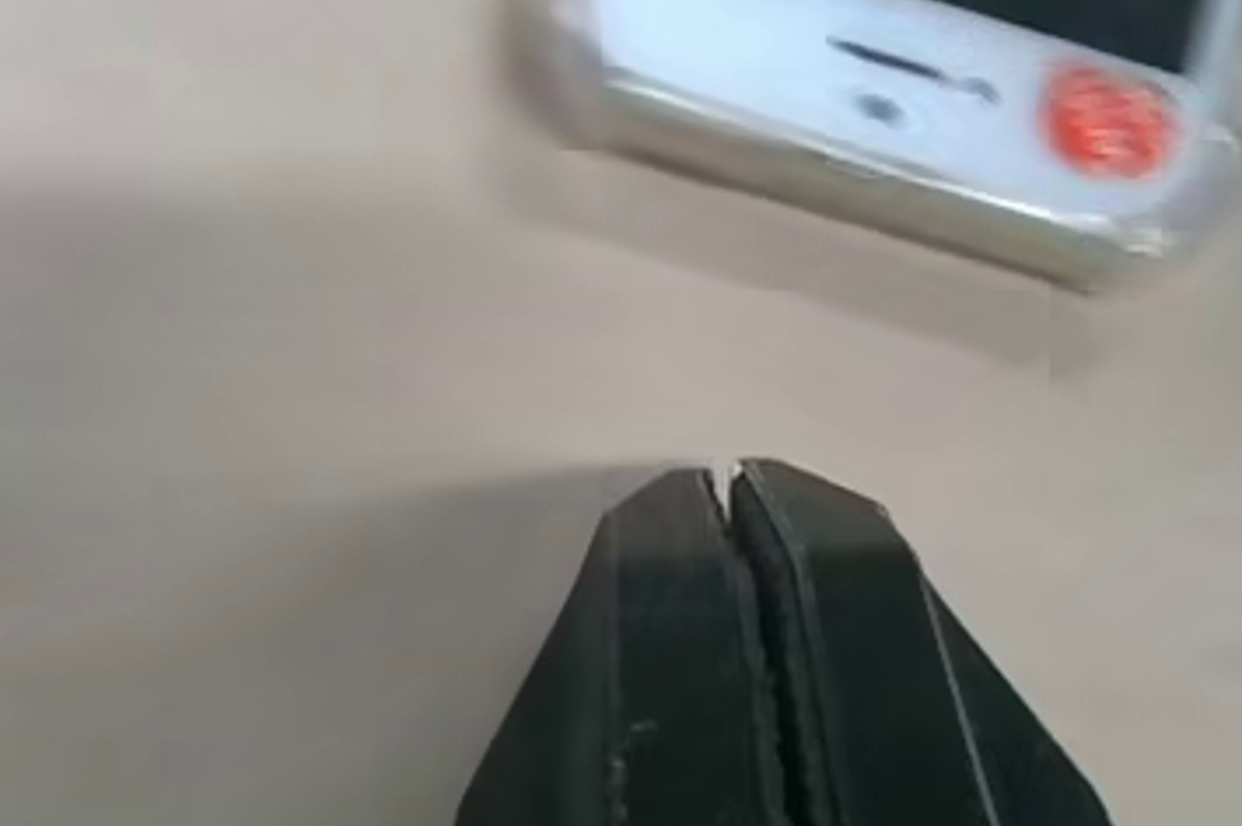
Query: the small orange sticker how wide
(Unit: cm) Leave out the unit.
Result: 1
